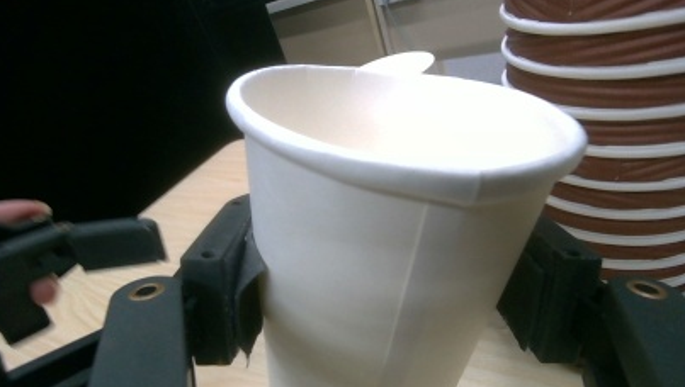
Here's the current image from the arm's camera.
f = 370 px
### Measure how far point <318, 87> and the single white paper cup at <388, 243> are from each other. In cm, please. A rough figure will do.
5 cm.

### Measure how far point <19, 12> and point <175, 189> are from each other. In cm, please. A rough figure will do.
90 cm.

### Measure how far point <68, 326> and point <327, 85> are from each other. In cm, please. A rough figure will do.
40 cm.

### Measure how far point <19, 214> and point <181, 31> are from each other. In cm, please. A rough figure will do.
132 cm.

### Range to the single white paper cup at <388, 243>, in cm? A rough figure will do.
5 cm.

### Compared with point <318, 87>, is point <19, 12> closer to the camera?
No.

### Tell me the distance from the viewpoint to point <175, 189>. In cm, please. A rough figure will do.
54 cm.

